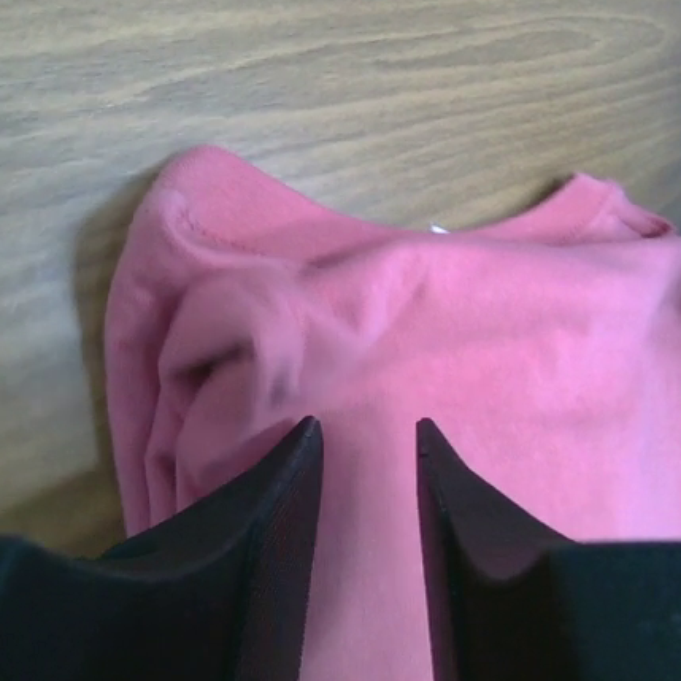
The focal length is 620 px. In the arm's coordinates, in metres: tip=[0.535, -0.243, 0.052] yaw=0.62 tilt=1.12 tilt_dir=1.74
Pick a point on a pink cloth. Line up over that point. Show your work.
Pink cloth: pixel (537, 329)
Where the gripper would land: (331, 428)
Gap right in the picture: about 0.078 m
Gap up in the picture: about 0.029 m
Picture right, in the arm's axes = (cos(yaw), sin(yaw)) = (cos(0.62), sin(0.62)) = (0.814, 0.581)
Picture up, in the arm's axes = (-sin(yaw), cos(yaw)) = (-0.581, 0.814)
Move = gap right * picture right + gap up * picture up = 0.078 * (0.814, 0.581) + 0.029 * (-0.581, 0.814) = (0.047, 0.069) m
Goal = tip + move = (0.535, -0.243) + (0.047, 0.069) = (0.582, -0.174) m
Length of the move = sqrt(0.047^2 + 0.069^2) = 0.083 m
Lined up before moving (within 0.02 m)? 0.083 >= 0.02, so no
